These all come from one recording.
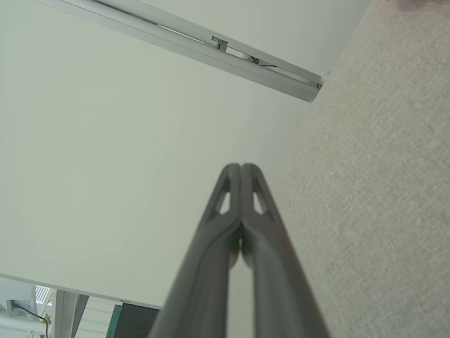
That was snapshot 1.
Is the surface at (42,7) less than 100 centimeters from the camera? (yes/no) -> Yes
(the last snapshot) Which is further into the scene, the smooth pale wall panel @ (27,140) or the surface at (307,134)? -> The smooth pale wall panel @ (27,140)
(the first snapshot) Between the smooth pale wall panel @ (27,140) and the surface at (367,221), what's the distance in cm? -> Approximately 83.4 centimeters
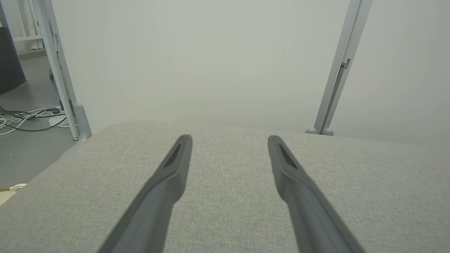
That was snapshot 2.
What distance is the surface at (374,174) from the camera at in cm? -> Approximately 32.4 centimeters
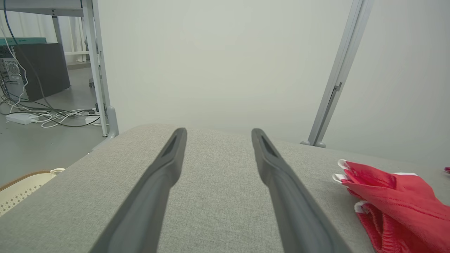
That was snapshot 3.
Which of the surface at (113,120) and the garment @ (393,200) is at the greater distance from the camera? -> The surface at (113,120)
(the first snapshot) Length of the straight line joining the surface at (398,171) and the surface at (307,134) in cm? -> Approximately 18.5 centimeters
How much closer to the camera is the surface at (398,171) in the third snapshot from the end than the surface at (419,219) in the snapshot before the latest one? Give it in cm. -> 3.3 centimeters
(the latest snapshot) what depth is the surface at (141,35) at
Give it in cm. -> Approximately 72.1 centimeters
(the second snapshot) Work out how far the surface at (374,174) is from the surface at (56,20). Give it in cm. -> Approximately 105.1 centimeters
